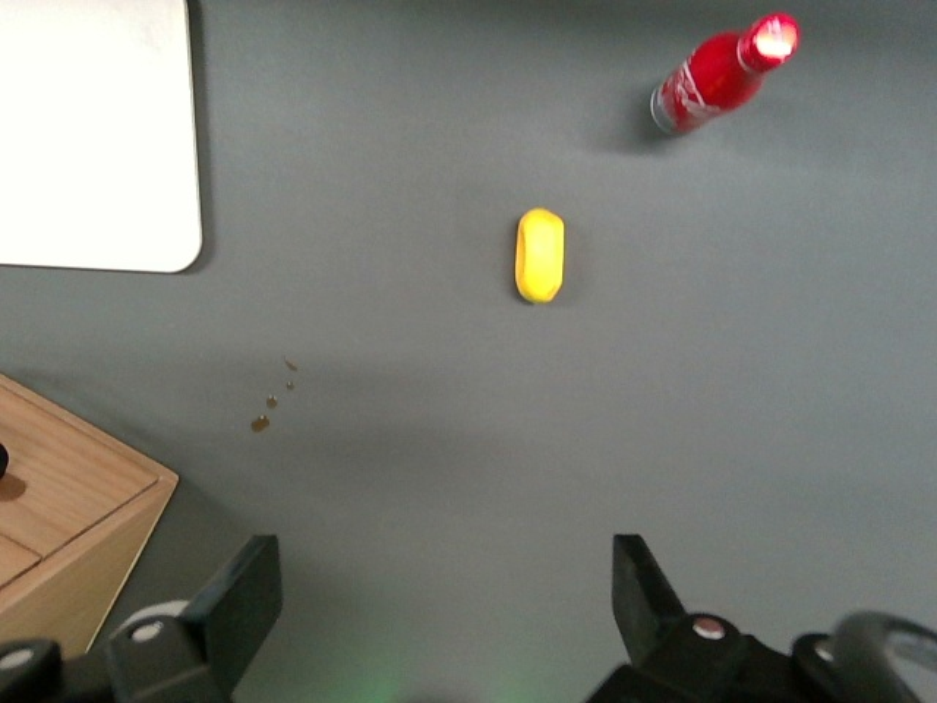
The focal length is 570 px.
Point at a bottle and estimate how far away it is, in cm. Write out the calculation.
Position in the image: (721, 76)
Opposite edges: (700, 45), (750, 97)
Size in the image = √((750 - 700)² + (97 - 45)²) = 72 px
Actual size ≈ 5.0 cm
Depth = focal length · actual size / size in the image = 570 · 5.0 / 72 = 39.6 cm
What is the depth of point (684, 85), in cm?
40.9
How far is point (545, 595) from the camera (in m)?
0.612
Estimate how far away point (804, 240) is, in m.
0.518
